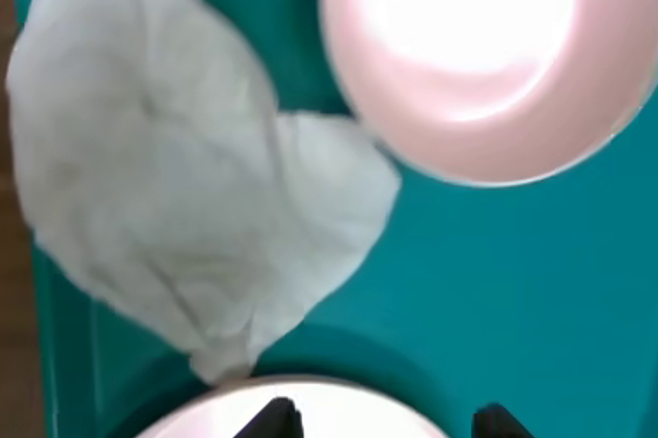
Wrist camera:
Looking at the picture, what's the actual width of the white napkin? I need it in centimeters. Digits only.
14.0
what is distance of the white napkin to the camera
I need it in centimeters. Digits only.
21.0
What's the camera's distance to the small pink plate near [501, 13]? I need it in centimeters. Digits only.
21.9
